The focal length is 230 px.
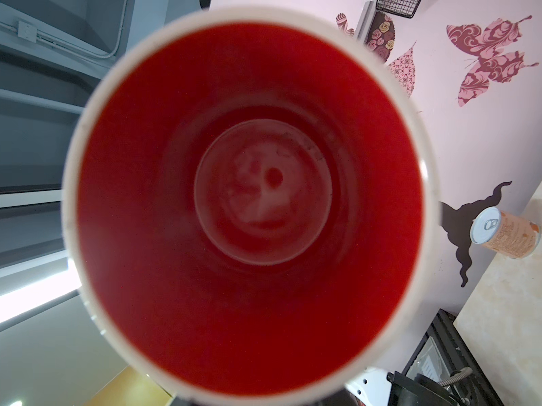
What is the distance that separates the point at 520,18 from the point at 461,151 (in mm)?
270

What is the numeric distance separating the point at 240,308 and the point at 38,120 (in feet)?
8.95

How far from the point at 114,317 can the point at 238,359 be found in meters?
0.04

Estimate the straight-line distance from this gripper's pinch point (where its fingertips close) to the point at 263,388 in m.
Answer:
0.04

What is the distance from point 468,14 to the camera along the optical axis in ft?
1.69

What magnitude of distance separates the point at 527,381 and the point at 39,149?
295.0 cm

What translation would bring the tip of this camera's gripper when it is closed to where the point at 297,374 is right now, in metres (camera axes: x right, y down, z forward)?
(0.011, -0.008, -0.040)

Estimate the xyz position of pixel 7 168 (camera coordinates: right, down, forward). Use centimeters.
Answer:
(-216.0, -26.3, 176.5)

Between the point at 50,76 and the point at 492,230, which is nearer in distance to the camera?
the point at 492,230

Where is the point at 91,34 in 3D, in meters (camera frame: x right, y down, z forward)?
(-1.574, -1.386, 1.865)

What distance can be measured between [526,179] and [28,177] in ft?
9.95

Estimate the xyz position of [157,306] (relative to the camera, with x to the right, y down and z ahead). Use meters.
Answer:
(-0.036, 0.030, 0.072)

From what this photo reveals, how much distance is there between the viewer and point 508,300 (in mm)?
437

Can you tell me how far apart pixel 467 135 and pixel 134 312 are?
0.72 metres

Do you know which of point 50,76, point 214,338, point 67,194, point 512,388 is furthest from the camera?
point 50,76

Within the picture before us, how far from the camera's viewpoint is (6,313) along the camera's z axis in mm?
480

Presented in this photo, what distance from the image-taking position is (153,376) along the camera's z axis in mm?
56

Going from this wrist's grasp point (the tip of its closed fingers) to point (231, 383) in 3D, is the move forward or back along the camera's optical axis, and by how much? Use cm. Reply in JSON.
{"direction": "back", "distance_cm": 3.6}

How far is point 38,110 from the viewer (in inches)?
71.28

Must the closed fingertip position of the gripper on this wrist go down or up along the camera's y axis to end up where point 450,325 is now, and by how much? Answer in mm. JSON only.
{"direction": "down", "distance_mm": 220}

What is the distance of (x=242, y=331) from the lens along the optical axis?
0.08 m

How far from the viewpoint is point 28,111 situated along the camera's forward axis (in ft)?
5.78

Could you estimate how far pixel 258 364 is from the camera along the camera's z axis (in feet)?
0.21

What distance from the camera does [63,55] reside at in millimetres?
1533

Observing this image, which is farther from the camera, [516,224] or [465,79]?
[465,79]

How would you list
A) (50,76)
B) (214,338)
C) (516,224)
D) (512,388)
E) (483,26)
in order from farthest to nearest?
(50,76)
(483,26)
(516,224)
(512,388)
(214,338)

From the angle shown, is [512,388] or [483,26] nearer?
[512,388]
